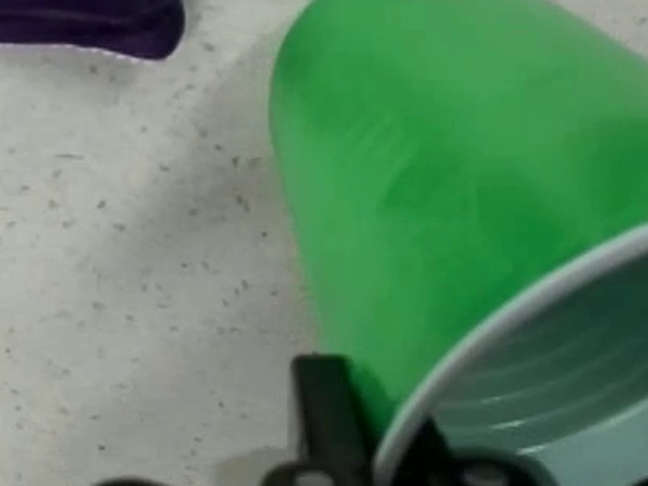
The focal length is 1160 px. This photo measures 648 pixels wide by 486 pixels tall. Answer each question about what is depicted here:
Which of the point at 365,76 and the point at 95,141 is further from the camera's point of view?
the point at 95,141

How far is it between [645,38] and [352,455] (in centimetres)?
17.6

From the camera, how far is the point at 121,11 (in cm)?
23.5

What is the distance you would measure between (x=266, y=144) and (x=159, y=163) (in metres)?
0.027

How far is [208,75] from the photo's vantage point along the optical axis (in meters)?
0.272

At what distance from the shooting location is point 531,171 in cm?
14.9

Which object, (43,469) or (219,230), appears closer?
(219,230)

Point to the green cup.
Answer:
(455, 130)

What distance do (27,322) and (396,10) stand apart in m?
0.143

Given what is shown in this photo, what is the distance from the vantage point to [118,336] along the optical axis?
0.313m

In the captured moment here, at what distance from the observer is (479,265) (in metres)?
0.142

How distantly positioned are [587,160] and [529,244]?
1.5 cm

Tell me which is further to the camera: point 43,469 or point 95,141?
point 43,469

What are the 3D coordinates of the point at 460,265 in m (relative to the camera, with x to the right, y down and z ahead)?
(0.016, 0.003, 0.144)

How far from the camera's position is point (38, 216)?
28.8cm

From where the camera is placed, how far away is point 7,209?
28.6 centimetres

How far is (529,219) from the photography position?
0.464 feet

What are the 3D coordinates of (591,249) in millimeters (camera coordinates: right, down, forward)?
(28, 1, 131)
